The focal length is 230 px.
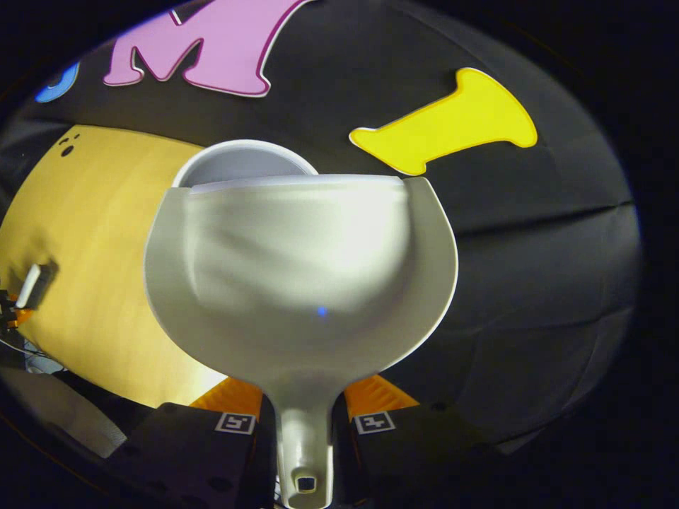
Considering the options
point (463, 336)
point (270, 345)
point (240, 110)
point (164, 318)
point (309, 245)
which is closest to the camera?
point (164, 318)

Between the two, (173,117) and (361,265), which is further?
(173,117)

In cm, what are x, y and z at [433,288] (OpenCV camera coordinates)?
(6.1, 2.4, 13.6)

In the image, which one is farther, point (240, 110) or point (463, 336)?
point (463, 336)

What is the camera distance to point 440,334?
550mm

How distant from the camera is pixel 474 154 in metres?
0.302

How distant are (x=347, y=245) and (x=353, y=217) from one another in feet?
0.083

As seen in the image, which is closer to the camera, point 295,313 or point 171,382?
point 295,313

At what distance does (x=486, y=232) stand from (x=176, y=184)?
2.095ft

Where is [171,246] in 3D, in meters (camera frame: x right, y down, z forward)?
(-0.118, -0.008, 0.128)

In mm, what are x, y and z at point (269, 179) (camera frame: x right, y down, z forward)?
(-53, -67, 161)

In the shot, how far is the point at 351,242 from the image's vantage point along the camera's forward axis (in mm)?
167

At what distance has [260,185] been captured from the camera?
0.521 ft

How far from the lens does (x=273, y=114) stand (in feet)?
1.052

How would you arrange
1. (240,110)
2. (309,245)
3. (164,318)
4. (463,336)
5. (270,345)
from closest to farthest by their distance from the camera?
1. (164,318)
2. (270,345)
3. (309,245)
4. (240,110)
5. (463,336)

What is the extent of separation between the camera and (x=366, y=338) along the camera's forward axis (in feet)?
0.444

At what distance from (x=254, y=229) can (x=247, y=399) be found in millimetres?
128

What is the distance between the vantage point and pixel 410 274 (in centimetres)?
15.6

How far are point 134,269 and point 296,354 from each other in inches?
18.88

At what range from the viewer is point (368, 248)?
0.167 m

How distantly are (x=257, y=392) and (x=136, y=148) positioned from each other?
74.4 cm

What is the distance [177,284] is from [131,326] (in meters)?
0.414

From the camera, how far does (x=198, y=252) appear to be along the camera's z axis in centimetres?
14.4
